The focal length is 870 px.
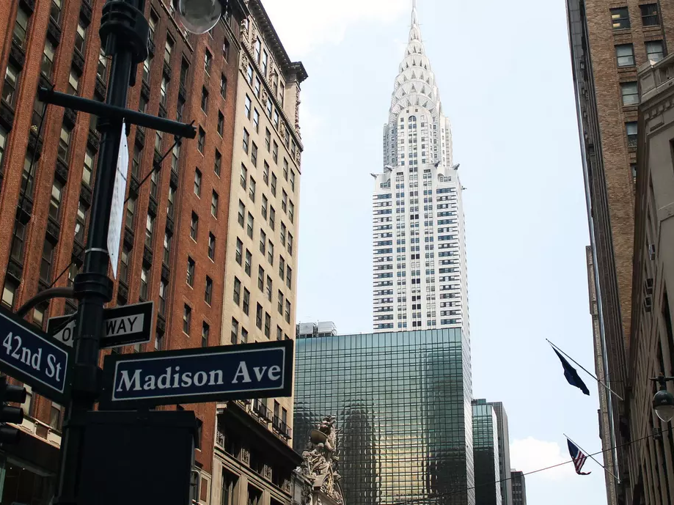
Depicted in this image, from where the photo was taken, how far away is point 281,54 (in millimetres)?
76169

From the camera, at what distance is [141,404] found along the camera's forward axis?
8149 mm

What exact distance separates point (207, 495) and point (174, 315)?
1054 centimetres

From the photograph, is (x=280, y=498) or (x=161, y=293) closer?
(x=161, y=293)

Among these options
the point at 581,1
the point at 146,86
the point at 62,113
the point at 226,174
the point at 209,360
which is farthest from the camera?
the point at 581,1

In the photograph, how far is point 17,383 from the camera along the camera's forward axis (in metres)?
34.9

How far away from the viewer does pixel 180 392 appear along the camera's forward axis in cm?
828

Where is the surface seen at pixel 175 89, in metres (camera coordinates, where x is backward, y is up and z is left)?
(-53.12, 9.92, 9.83)

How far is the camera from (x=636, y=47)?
64.6 m

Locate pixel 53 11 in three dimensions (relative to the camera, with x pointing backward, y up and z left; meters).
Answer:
(-41.01, 11.36, 13.33)

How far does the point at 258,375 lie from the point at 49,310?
32.2 m

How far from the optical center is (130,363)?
8.43 metres

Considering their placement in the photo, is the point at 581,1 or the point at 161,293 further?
the point at 581,1

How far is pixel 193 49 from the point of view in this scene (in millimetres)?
57183

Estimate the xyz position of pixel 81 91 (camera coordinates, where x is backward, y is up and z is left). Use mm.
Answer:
(-41984, 7774, 12333)

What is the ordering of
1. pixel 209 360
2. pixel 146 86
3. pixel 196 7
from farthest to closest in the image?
pixel 146 86, pixel 196 7, pixel 209 360

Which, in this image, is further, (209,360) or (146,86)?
(146,86)

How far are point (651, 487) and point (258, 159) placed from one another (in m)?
37.0

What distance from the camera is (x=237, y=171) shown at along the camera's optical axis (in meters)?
62.7

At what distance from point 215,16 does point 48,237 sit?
30750 millimetres

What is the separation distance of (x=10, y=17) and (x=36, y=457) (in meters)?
18.3

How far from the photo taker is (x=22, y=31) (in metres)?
38.2

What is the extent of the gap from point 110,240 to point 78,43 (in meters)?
37.4
